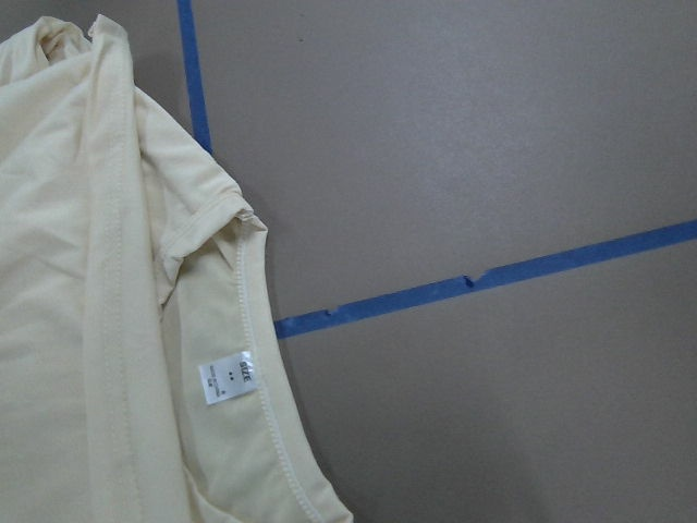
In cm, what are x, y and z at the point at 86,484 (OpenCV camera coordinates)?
(-13.1, 11.2, 25.0)

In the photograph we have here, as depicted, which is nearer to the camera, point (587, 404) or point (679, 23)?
point (587, 404)

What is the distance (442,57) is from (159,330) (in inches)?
9.13

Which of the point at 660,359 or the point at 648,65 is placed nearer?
the point at 660,359

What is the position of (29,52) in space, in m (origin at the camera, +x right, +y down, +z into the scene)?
(-0.214, -0.138, 0.335)

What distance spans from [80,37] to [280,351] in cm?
26.8

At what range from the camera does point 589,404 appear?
23.5 cm

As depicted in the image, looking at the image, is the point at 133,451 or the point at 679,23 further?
the point at 679,23

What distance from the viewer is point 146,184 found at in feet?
1.015

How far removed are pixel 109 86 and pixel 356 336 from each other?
0.222 meters

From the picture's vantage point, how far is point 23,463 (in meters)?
0.257

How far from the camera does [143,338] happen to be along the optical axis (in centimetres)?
27.0

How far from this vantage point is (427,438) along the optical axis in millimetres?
237

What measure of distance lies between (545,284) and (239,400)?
0.165 m

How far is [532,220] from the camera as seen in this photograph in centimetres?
26.9

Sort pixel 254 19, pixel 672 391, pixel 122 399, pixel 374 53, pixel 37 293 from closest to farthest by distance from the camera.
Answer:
pixel 672 391 → pixel 122 399 → pixel 37 293 → pixel 374 53 → pixel 254 19

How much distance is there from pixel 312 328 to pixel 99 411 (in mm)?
118

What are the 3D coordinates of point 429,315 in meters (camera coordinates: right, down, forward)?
(0.041, 0.028, 0.257)

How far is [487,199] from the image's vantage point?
0.276 meters

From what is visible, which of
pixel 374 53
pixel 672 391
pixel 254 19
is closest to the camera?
pixel 672 391

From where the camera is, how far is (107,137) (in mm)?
312

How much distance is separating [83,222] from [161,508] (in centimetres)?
17.0

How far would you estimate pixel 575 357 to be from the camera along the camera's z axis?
24.2 centimetres
